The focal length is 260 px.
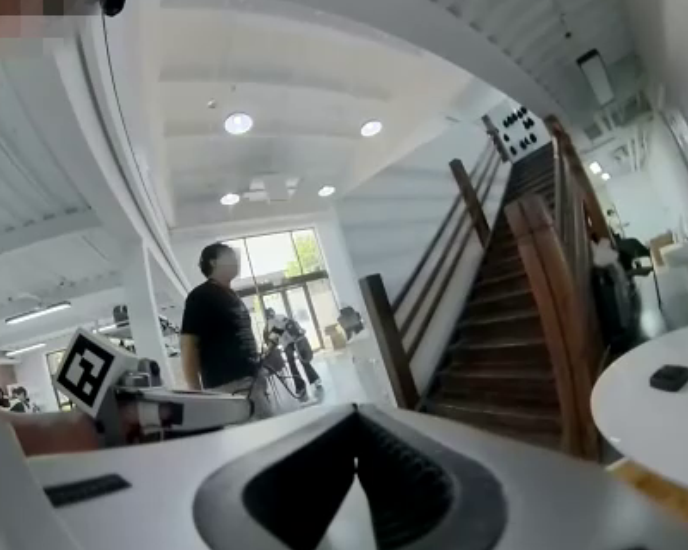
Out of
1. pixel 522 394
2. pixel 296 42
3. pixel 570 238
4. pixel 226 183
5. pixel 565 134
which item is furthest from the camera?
pixel 226 183

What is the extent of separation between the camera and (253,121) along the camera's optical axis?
16.389ft

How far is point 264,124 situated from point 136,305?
185.44 inches

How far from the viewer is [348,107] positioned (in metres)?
5.38

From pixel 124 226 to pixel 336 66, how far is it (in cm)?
469.5

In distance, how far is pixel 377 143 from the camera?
644.0 cm

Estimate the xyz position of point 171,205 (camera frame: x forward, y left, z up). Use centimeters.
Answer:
(620.4, 464.3, 185.7)

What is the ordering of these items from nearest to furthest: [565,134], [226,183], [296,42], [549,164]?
1. [565,134]
2. [549,164]
3. [296,42]
4. [226,183]

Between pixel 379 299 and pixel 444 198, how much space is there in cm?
183.9

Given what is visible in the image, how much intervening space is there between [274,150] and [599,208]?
20.907 feet

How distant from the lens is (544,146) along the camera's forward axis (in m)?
3.67

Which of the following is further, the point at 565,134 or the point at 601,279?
the point at 565,134

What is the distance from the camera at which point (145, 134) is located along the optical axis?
12.556 feet

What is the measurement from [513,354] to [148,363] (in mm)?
2134

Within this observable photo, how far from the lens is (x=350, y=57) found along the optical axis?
13.653 ft

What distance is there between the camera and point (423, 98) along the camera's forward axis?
213.82 inches

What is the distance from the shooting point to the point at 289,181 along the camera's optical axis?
7.01 meters

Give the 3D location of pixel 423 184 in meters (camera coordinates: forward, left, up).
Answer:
(2.950, -0.958, 1.100)

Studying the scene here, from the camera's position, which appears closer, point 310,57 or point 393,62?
point 310,57

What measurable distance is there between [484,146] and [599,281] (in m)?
3.68

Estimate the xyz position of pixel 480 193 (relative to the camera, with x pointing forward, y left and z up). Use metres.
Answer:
(3.441, -2.010, 1.224)

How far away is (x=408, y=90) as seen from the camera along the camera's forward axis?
5184 mm

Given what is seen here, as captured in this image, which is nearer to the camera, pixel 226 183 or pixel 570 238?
pixel 570 238
